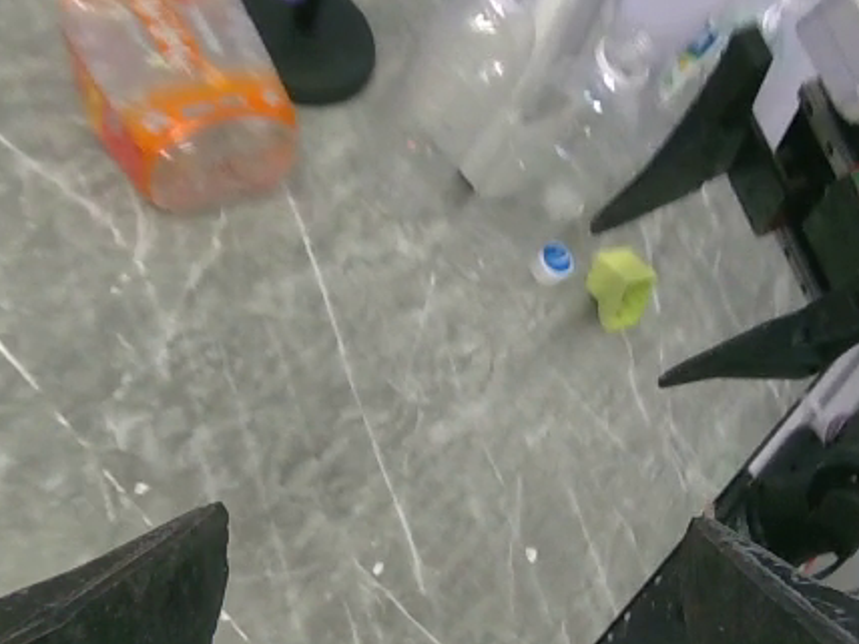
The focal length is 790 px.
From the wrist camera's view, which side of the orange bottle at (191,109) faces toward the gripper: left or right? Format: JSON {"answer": "right"}
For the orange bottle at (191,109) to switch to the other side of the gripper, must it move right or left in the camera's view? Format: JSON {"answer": "right"}
